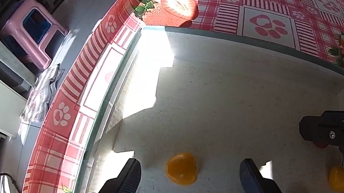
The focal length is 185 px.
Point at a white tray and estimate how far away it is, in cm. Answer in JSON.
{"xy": [248, 95], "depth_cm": 15.1}
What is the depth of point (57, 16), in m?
1.216
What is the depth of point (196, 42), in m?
0.150
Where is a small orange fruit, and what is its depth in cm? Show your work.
Position in the image: (181, 168)
Endpoints: (165, 173), (196, 167)
Size in the image = √((196 − 165)² + (173 − 167)²) = 32 px
Actual size ≈ 2.1 cm
Depth = focal length × actual size ÷ size in the image = 185 × 2.1 ÷ 32 = 12.1 cm
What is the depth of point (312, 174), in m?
0.121
